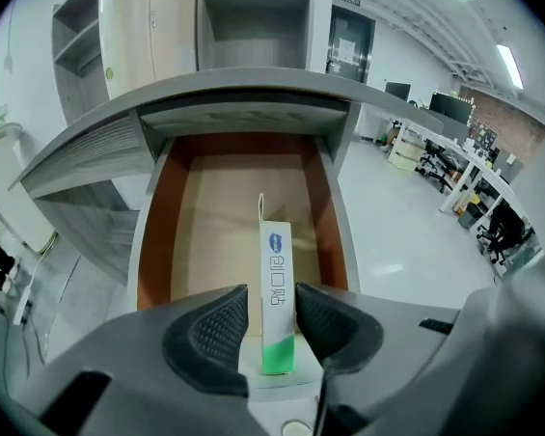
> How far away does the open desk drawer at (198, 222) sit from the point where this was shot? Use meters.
That's 0.18 m.
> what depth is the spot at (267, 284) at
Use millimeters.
I'd say 92 mm.
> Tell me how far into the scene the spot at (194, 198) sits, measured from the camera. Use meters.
Looks like 0.19 m.
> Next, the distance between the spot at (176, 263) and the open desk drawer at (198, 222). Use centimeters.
Around 6 cm.
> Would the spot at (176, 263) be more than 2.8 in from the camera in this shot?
Yes
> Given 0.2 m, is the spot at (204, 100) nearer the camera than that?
Yes
